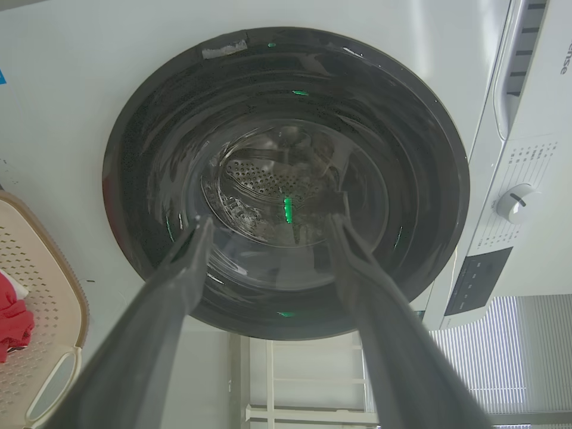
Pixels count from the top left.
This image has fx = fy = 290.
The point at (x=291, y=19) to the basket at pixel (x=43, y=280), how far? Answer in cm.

51.1

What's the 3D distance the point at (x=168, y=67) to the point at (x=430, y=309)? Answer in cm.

60.2

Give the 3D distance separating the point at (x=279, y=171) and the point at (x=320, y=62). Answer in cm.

19.3

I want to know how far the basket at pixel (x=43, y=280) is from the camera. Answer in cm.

43.4

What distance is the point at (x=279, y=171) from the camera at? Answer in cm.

46.7

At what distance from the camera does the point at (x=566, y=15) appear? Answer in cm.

31.1

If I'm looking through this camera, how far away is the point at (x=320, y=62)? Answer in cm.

30.3

